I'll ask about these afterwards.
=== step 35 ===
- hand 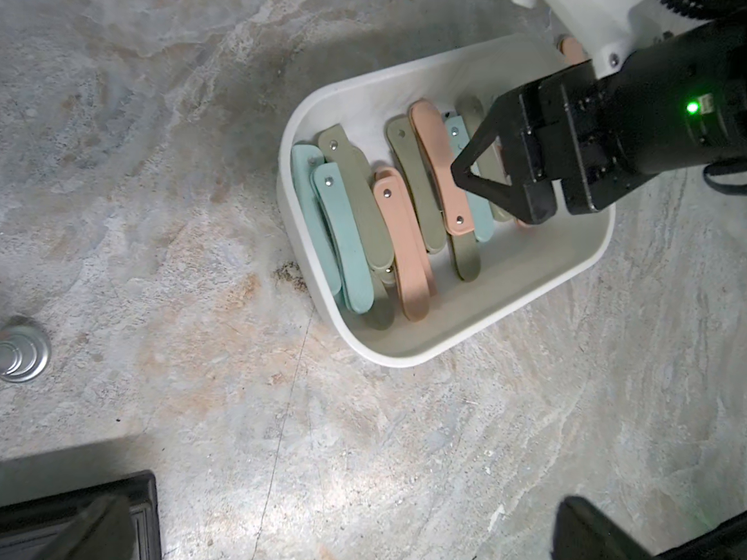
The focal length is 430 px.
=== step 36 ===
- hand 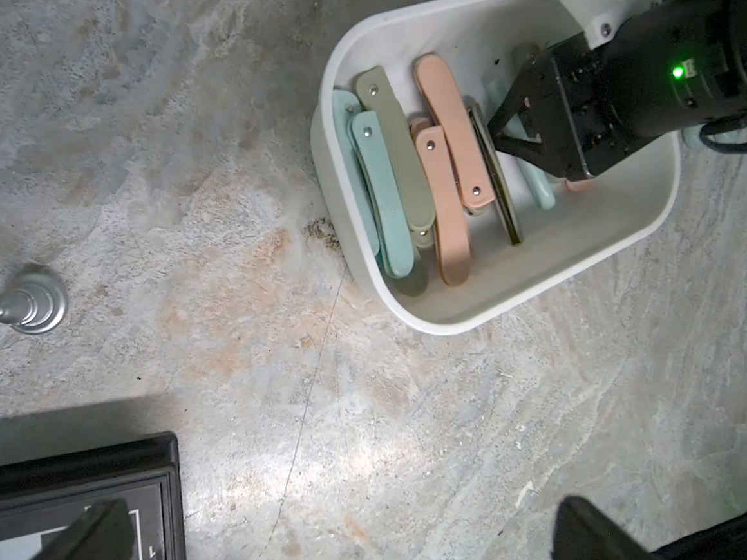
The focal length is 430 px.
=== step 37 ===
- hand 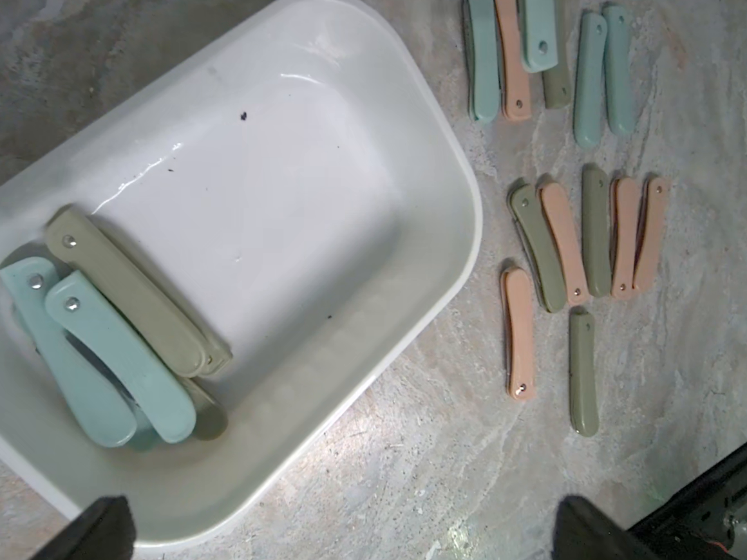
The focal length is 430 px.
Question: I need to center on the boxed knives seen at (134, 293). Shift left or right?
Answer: Left!

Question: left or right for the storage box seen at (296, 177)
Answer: Hmm, left.

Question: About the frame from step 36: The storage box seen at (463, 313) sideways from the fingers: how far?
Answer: Roughly 7.1 cm to the right for the storage box seen at (463, 313).

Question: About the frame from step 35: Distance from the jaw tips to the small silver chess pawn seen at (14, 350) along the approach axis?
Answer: 11.2 cm along the approach axis.

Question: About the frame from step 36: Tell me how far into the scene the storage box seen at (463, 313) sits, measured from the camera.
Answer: Roughly 24.5 cm.

